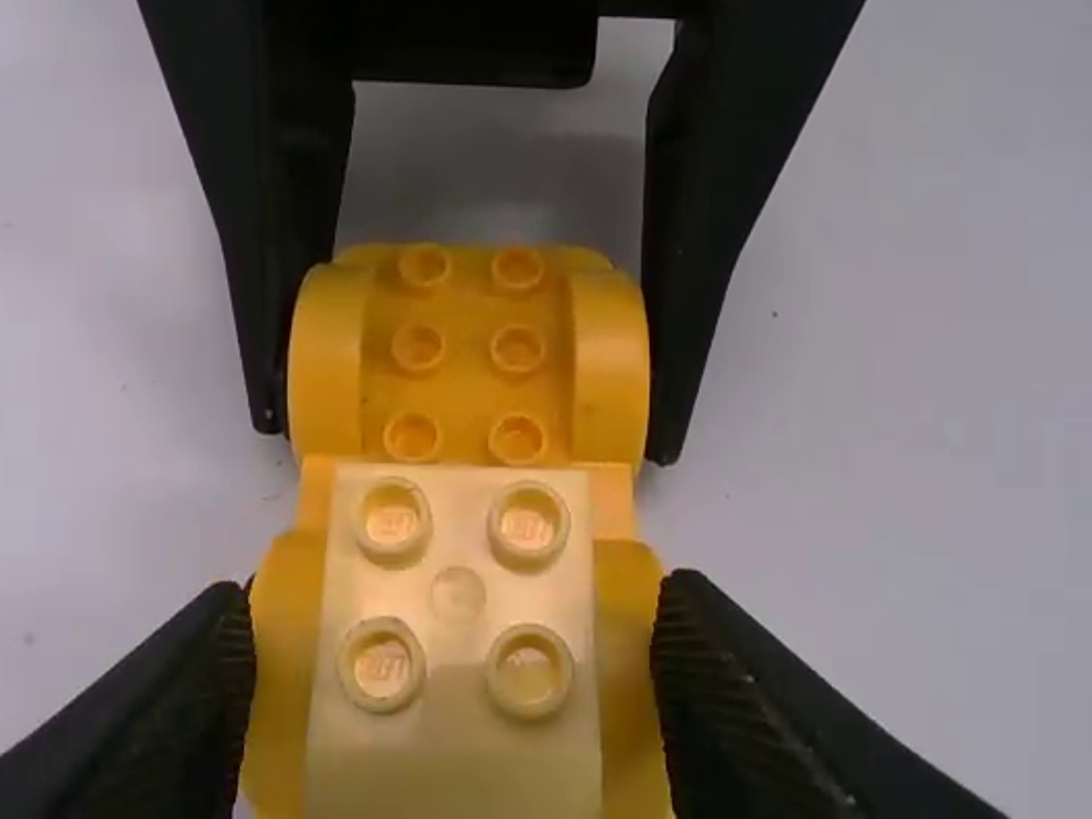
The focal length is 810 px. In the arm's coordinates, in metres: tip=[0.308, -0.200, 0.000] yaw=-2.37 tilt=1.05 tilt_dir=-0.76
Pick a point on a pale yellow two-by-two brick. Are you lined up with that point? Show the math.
Pale yellow two-by-two brick: at (456, 698)
Spot straight below the gripper: (456, 623)
Offset right in the picture ≈ 0.000 m
Offset up in the picture ≈ -0.008 m
Picture right, in the arm's axes = (cos(yaw), sin(yaw)) = (cos(-2.37), sin(-2.37)) = (-0.717, -0.697)
Picture up, in the arm's axes = (-sin(yaw), cos(yaw)) = (0.697, -0.717)
Move = offset right * picture right + offset up * picture up = 0.000 * (-0.717, -0.697) + (-0.008) * (0.697, -0.717) = (-0.006, 0.006) m
Target = tip + move = (0.308, -0.200) + (-0.006, 0.006) = (0.302, -0.194) m
Distance to move = sqrt((-0.006)^2 + 0.006^2) = 0.008 m
Lined up (within 0.02 m)? 0.008 < 0.02, so yes
